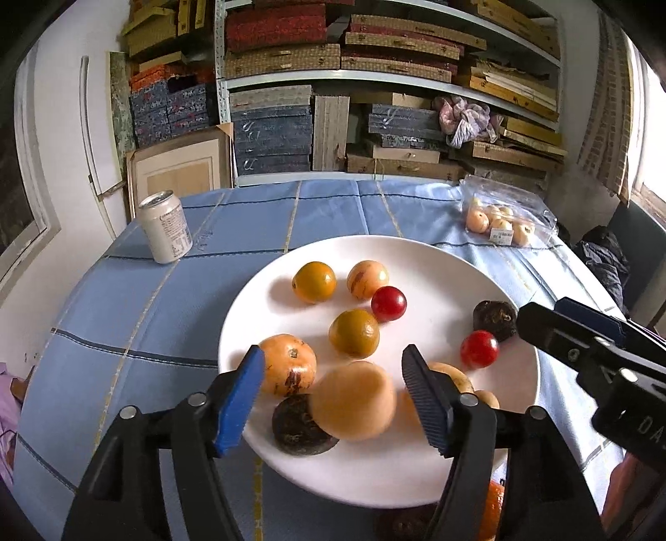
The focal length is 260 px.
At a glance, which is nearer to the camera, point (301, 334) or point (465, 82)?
point (301, 334)

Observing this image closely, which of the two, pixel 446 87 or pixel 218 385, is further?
pixel 446 87

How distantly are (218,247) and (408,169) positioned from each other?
110.6 cm

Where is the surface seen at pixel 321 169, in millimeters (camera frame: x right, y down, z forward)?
(-62, -570, 1193)

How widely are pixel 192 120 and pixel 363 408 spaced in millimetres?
1446

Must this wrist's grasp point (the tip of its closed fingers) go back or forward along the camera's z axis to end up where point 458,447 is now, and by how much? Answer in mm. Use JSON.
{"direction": "back", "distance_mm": 74}

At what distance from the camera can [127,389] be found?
161 mm

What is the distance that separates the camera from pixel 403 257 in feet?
0.897

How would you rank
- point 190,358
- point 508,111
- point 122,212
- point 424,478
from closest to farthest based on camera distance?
point 424,478
point 190,358
point 508,111
point 122,212

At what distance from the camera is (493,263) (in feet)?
0.998

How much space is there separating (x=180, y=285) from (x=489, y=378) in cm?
33.6

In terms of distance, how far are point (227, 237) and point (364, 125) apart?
110.4 cm

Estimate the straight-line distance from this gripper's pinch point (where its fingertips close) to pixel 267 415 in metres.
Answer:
0.069

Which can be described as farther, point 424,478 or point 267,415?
point 267,415

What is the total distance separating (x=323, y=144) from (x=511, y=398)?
49.09 inches

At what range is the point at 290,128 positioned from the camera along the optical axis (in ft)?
3.420

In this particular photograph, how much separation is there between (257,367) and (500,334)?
0.190 meters

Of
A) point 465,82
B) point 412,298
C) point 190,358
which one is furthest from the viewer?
point 465,82

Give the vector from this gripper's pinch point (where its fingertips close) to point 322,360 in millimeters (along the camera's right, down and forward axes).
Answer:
(-9, 26, 64)

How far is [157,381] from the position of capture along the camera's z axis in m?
0.173

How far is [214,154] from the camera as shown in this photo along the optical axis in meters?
0.983

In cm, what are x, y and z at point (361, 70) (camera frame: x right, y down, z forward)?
(12.0, -94.1, 84.0)

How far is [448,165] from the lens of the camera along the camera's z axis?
113.6 centimetres

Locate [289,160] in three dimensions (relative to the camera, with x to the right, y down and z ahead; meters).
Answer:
(-0.220, -0.608, 1.149)

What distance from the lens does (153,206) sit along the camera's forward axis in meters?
0.251

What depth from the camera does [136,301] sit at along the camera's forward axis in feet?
0.792

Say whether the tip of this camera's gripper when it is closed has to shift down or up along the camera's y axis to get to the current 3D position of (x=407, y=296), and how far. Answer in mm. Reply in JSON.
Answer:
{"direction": "up", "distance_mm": 21}
